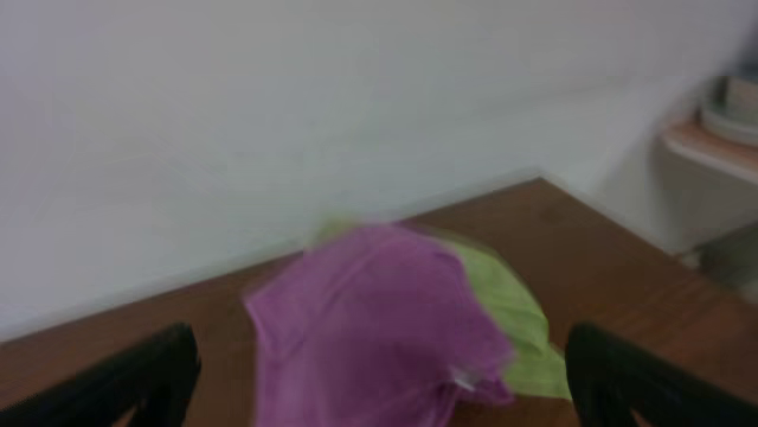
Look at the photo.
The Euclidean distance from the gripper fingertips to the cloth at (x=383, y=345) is 23 cm.
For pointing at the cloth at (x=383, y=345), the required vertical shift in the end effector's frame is down.
